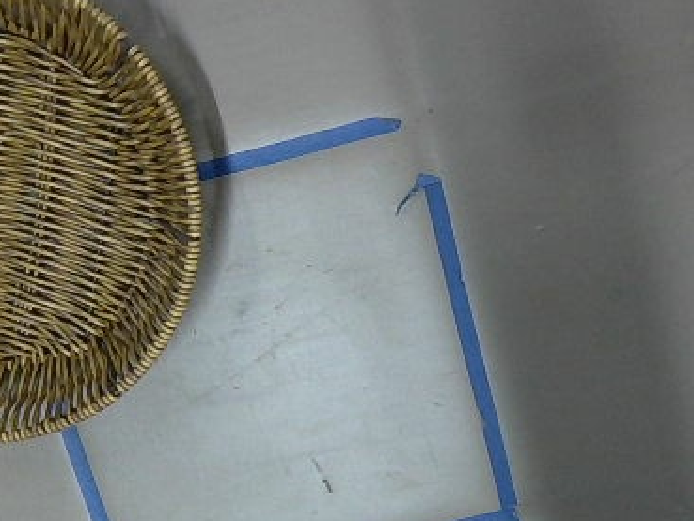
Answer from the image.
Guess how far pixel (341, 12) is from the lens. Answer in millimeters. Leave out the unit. 459
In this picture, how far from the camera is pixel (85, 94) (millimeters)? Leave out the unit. 477
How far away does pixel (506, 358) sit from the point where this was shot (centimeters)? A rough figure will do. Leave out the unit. 49
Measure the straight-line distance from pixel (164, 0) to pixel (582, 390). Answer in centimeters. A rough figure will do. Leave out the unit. 31
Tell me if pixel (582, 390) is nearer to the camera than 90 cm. yep
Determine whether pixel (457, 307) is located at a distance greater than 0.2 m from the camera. yep
